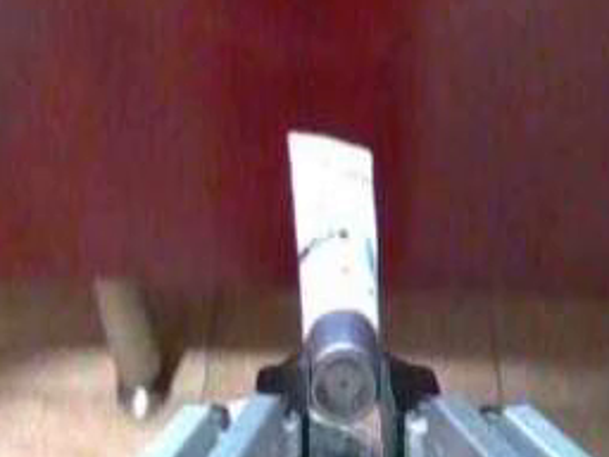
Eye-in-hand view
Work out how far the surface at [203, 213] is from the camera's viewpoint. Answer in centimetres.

Roughly 60.4 centimetres

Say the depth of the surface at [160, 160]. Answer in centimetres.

Roughly 57.5 centimetres

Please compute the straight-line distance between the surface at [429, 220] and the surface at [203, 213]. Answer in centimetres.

Roughly 17.5 centimetres

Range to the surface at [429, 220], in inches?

Roughly 23.4 inches

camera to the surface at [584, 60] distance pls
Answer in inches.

Roughly 19.7 inches

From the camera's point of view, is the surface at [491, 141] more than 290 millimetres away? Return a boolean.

True

